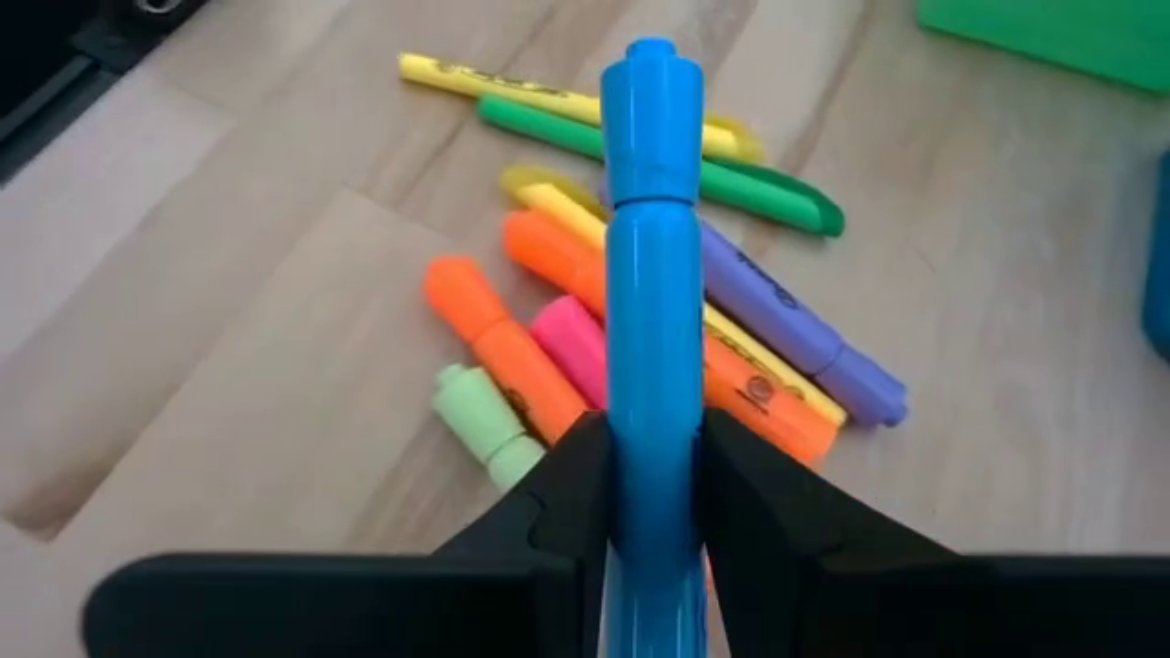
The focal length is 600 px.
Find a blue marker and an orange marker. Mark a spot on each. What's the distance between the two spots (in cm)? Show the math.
Blue marker: pixel (651, 84), depth ~ 10.0 cm
Orange marker: pixel (461, 295), depth ~ 18.5 cm
Difference across the image ~ 5.8 cm
Depth difference = 18.5 - 10.0 = 8.5 cm
Distance = sqrt(difference across the image**2 + depth difference**2) = sqrt(5.8**2 + 8.5**2) = 10.3 cm
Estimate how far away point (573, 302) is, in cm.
18.5
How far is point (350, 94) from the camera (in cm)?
21.3
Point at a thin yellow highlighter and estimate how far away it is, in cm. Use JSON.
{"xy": [728, 139], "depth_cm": 21.0}
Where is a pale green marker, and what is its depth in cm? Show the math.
Pixel: (468, 403)
Edge pixels: (462, 440), (507, 403)
Apparent size = sqrt((507 - 462)**2 + (440 - 403)**2) = 58 px
True size ~ 1.7 cm
Depth = focal length * true size / apparent size = 600 * 1.7 / 58 = 17.6 cm
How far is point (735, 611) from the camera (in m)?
0.08
